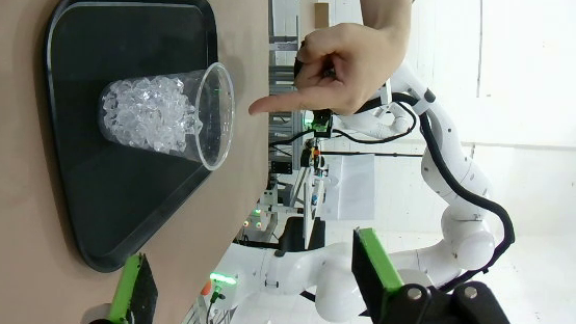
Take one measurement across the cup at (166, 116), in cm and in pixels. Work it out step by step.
Actual span ~ 12.7 cm
Opposite edges: (98, 116), (233, 116)
Span in the image = 233 - 98 = 135 px
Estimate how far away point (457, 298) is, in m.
0.096
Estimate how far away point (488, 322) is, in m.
0.083
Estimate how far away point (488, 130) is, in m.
3.090
